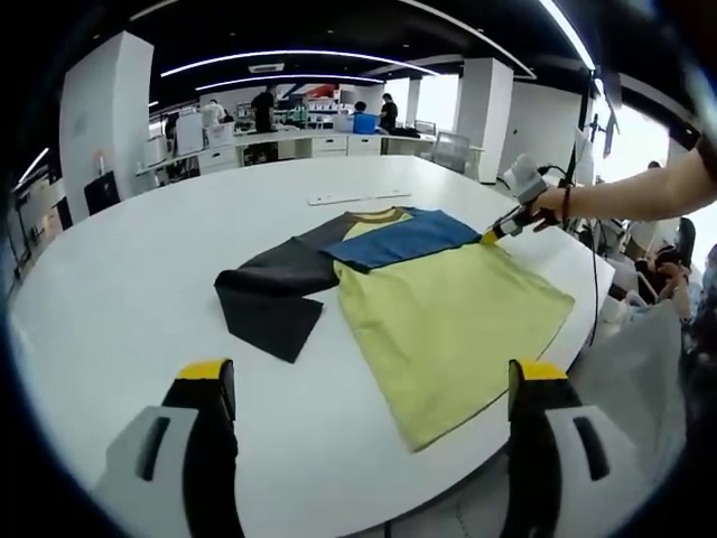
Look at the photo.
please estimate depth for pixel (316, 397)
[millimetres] Looks like 192 mm.
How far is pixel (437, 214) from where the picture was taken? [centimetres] 53.1 cm or so.
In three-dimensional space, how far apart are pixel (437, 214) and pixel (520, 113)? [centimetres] roughly 514.1 cm
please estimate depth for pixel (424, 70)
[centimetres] Close to 442.3 cm.
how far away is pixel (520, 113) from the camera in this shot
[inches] About 134.2 in from the camera.
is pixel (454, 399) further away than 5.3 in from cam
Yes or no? yes
